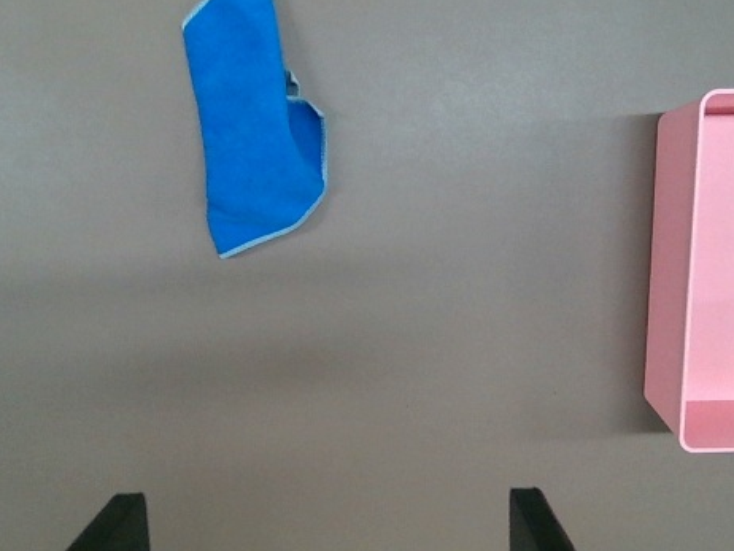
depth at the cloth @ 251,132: 0.597m.
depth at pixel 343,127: 0.616m.
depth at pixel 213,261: 0.642m.
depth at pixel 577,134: 0.609m.
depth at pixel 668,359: 0.580m.
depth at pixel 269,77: 0.587m.
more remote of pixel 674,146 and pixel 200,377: Pixel 200,377.
